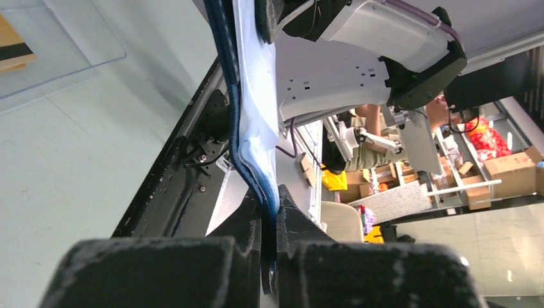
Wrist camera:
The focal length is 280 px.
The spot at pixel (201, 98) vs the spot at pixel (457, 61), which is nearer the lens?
spot at pixel (457, 61)

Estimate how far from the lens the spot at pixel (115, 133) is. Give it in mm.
374

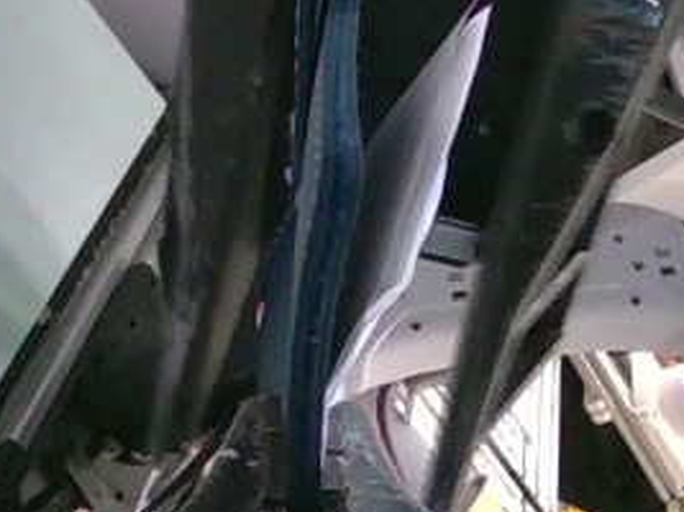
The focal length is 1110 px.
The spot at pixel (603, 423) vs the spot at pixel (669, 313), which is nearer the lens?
spot at pixel (669, 313)

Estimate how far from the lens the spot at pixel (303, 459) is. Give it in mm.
117

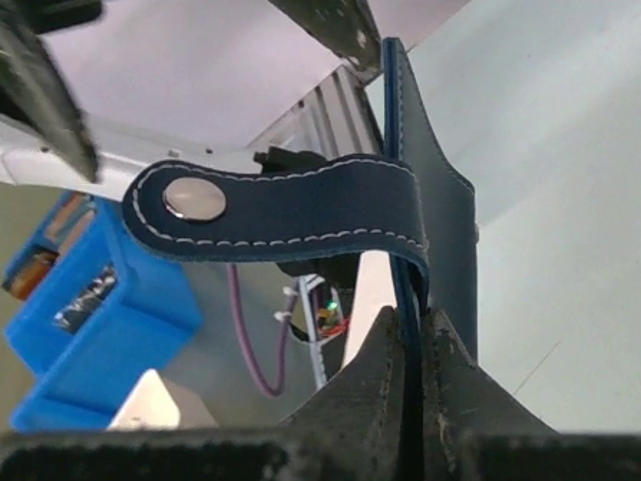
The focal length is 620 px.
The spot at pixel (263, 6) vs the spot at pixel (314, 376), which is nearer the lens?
spot at pixel (314, 376)

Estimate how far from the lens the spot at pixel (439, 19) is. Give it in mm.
760

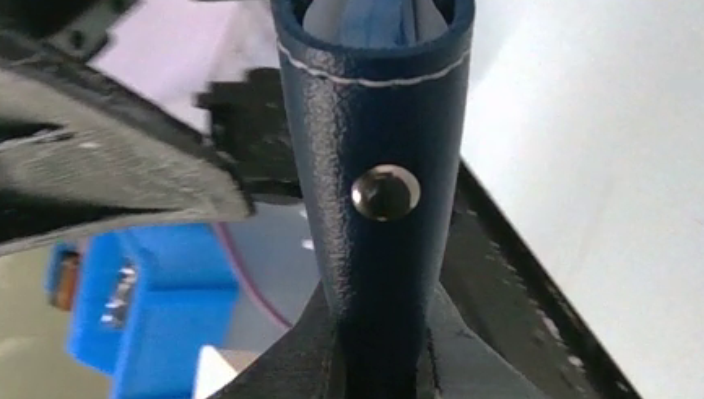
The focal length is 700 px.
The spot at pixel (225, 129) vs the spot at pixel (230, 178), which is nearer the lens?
spot at pixel (230, 178)

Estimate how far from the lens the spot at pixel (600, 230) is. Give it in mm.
401

